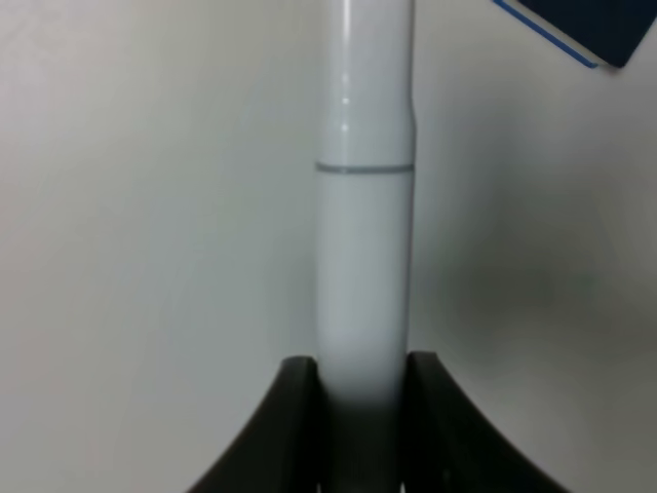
**Question:** Camera-to-pen range? Use cm. A rough figure will do. Say it as you would aloud.
**Answer:** ten centimetres

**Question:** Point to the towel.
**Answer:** towel not found

